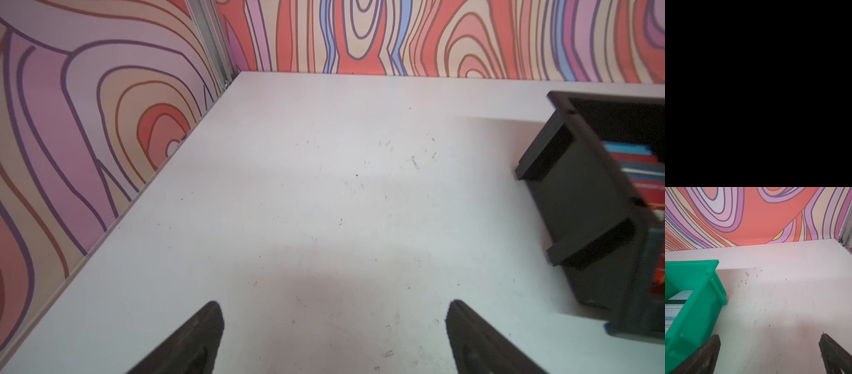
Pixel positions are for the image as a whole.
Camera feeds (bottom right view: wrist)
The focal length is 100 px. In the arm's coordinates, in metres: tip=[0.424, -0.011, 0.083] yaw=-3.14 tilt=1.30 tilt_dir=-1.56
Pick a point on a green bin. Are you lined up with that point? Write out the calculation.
Green bin: at (694, 291)
Spot straight below the gripper: (773, 362)
Error right in the image ≈ -0.105 m
Error up in the image ≈ 0.058 m
Image right, in the arm's axes = (cos(yaw), sin(yaw)) = (cos(-3.14), sin(-3.14)) = (-1.000, -0.002)
Image up, in the arm's axes = (-sin(yaw), cos(yaw)) = (0.002, -1.000)
Move = error right * image right + error up * image up = -0.105 * (-1.000, -0.002) + 0.058 * (0.002, -1.000) = (0.105, -0.058) m
New position = tip + move = (0.424, -0.011) + (0.105, -0.058) = (0.529, -0.069) m
Distance to move = sqrt(0.105^2 + (-0.058)^2) = 0.120 m
Lined up (within 0.02 m)? 0.120 >= 0.02, so no
